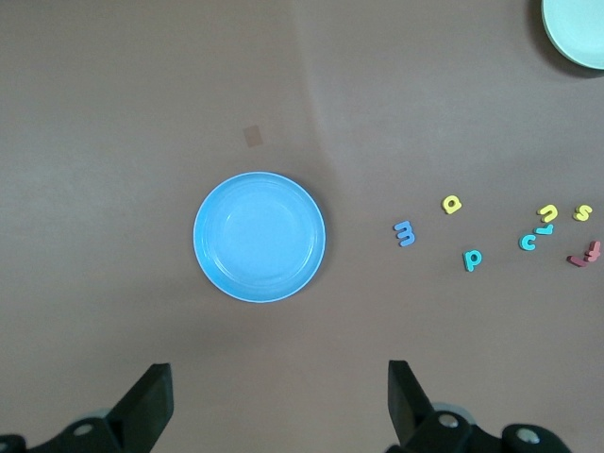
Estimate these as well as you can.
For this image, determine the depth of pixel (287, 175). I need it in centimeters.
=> 56 cm
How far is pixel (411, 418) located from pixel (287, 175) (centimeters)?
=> 48 cm
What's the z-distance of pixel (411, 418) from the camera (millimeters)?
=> 115 mm
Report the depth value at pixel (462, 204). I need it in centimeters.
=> 57 cm
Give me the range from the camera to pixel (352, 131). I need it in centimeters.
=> 56 cm
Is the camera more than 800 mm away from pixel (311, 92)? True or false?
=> false
